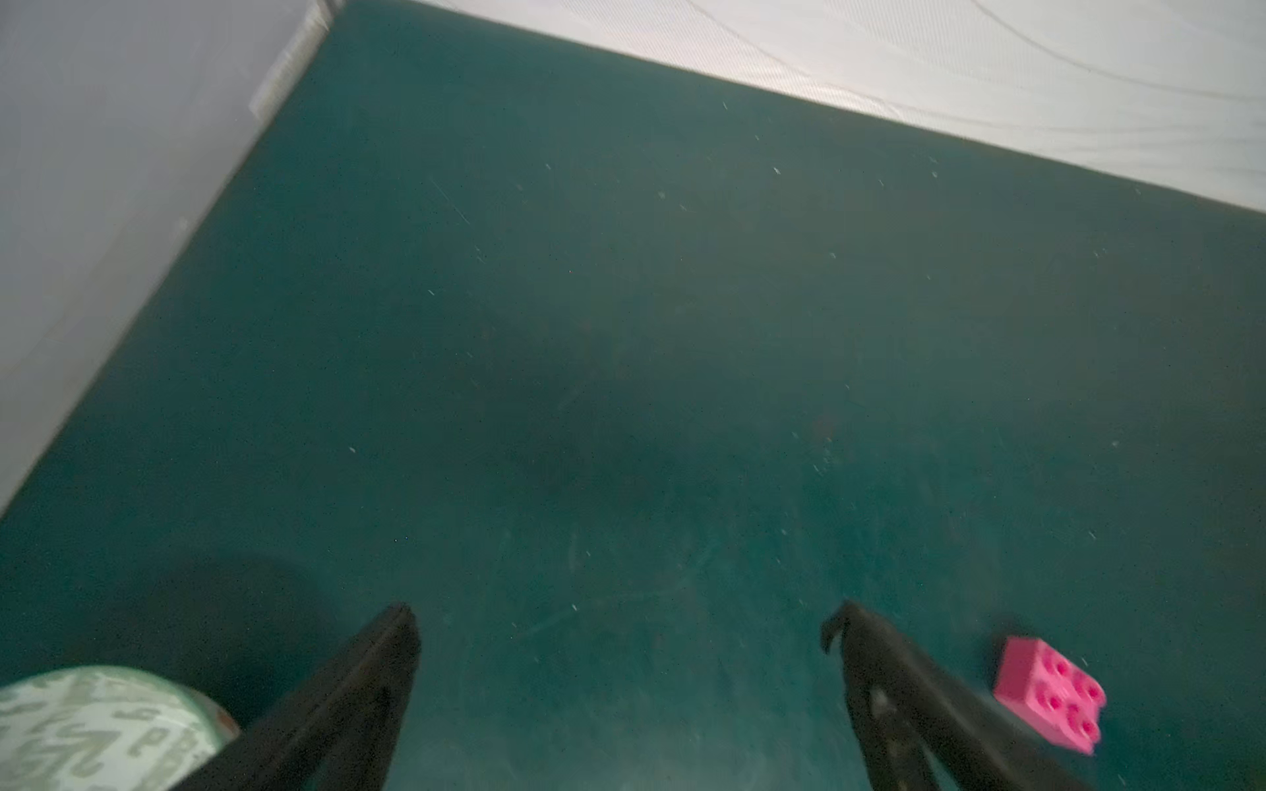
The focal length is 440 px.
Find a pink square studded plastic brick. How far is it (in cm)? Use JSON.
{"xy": [1044, 687], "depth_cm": 21.4}
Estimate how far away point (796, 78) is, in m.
0.395
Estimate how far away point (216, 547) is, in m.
0.209
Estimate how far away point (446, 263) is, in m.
0.289
